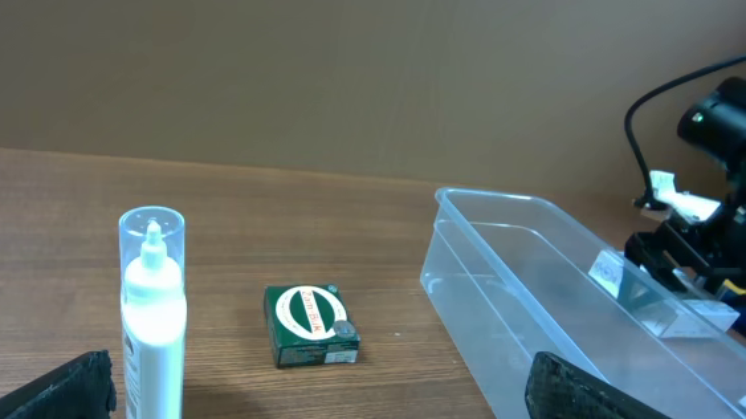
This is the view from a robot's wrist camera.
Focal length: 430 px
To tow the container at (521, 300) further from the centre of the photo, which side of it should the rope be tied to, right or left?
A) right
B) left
A

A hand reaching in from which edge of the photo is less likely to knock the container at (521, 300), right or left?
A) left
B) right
A

